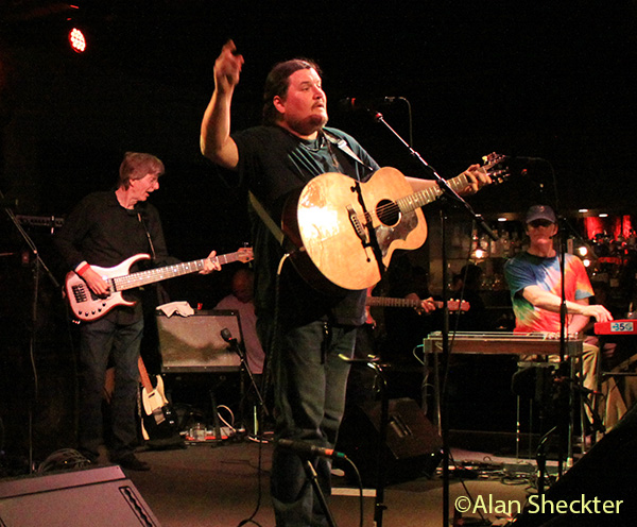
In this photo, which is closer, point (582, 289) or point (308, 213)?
point (308, 213)

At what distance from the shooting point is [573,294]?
5977 mm

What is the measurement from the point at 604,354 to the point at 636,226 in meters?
5.35

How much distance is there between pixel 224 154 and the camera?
255cm

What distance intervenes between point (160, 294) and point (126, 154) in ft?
5.80

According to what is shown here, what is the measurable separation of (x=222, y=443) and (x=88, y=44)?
3918 mm

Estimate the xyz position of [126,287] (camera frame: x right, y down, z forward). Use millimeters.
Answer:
(-1474, 184, 5383)

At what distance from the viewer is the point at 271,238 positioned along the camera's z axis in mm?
2816

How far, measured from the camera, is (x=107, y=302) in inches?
209

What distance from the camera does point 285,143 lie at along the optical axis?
2.82 meters

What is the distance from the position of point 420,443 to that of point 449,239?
26.0 feet

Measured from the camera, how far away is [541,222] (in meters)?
5.91

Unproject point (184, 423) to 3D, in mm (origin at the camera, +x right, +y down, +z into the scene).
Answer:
(-1356, 1614, 7066)

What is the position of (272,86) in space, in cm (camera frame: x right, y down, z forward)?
(-20, -75, 297)

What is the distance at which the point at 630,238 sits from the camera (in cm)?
1102

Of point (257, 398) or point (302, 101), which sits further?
point (257, 398)

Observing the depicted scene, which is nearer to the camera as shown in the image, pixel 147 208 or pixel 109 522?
pixel 109 522

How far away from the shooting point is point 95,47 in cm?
654

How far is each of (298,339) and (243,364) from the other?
4.26 meters

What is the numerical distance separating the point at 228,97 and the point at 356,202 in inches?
29.0

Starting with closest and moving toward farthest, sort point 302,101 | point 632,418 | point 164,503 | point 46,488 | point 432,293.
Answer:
point 632,418 → point 46,488 → point 302,101 → point 164,503 → point 432,293

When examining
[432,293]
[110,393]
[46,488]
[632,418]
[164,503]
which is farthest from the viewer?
[432,293]

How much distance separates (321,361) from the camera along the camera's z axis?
106 inches
